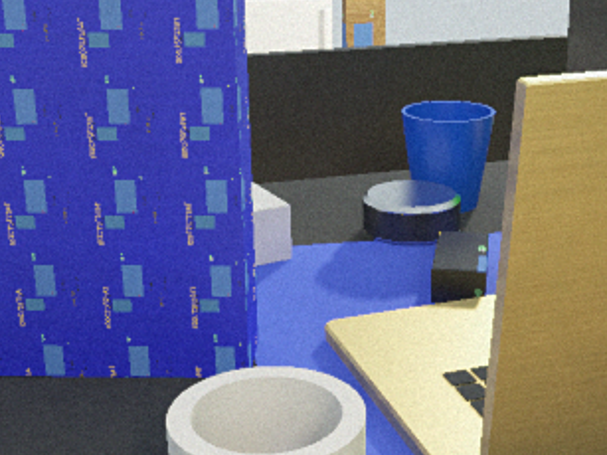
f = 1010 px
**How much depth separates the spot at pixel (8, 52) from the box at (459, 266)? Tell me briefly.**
6.2 inches.

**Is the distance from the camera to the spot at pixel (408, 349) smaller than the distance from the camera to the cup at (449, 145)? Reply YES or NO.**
YES

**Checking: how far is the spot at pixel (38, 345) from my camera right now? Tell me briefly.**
Close to 25.2 inches.

